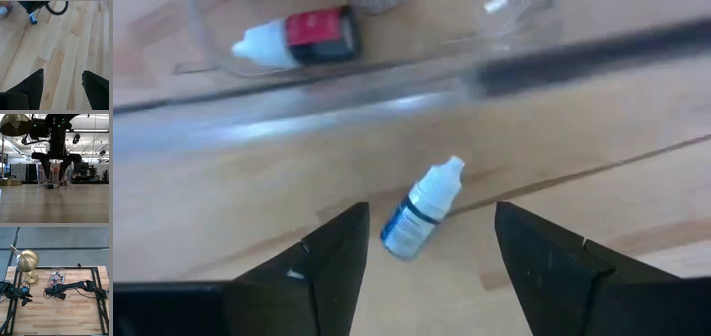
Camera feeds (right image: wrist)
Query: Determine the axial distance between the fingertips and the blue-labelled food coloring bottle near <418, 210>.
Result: 1.7 centimetres
